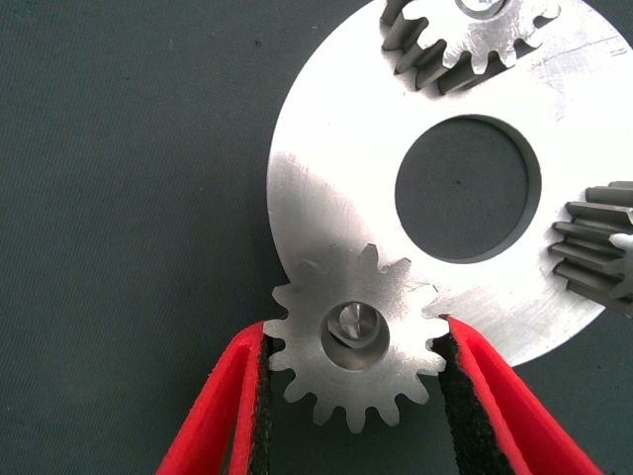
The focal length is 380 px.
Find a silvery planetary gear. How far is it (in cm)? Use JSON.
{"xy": [368, 340], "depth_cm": 9.4}
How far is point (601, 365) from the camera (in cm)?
15.2
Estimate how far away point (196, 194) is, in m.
0.141
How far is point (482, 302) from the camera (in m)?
0.140
